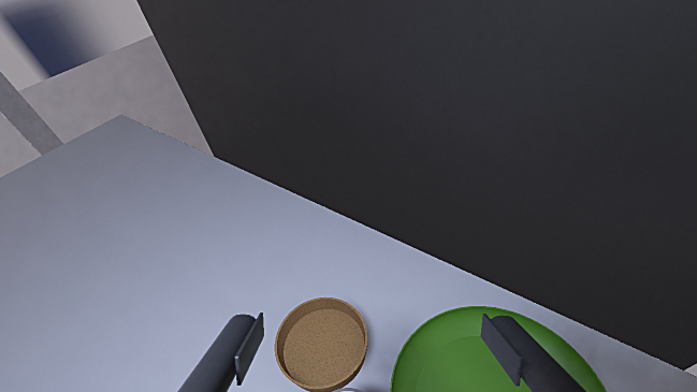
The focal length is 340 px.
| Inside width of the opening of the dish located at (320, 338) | 12.0 cm |
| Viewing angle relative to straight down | 47 deg |
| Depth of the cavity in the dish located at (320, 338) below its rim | 2.5 cm |
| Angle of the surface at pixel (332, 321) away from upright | 90 deg |
